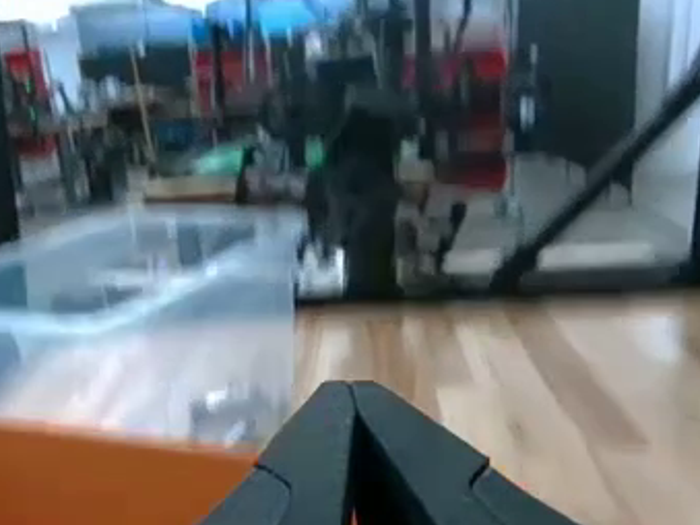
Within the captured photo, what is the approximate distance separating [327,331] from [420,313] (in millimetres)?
109

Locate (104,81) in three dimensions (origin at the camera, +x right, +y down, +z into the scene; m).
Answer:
(-1.579, -1.156, 4.220)

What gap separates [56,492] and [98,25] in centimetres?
443.4

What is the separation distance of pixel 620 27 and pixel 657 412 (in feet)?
8.143

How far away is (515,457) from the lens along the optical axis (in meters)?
0.454

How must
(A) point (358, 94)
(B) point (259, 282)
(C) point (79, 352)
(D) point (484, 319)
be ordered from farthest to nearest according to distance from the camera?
(D) point (484, 319) > (A) point (358, 94) > (B) point (259, 282) > (C) point (79, 352)

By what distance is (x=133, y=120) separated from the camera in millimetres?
4251

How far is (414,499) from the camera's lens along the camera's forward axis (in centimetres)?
6.9

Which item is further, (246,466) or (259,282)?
(259,282)

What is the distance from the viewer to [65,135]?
4328mm

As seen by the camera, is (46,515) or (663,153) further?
(663,153)

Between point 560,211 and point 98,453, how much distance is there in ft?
1.927

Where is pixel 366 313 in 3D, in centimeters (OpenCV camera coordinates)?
(1.6, 5.6, 74.1)

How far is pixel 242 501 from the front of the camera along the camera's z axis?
6.4cm

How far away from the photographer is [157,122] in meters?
4.233

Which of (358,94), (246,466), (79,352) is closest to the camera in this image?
(246,466)

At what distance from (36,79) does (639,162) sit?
4.383 metres

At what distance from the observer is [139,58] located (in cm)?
416.1

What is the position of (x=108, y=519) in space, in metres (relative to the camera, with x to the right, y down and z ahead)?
(-0.100, 0.106, 0.263)

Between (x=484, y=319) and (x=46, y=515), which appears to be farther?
(x=484, y=319)

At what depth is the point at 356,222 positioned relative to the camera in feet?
1.729

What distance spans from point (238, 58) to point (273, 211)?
376.6 cm

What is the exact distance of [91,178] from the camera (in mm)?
4371
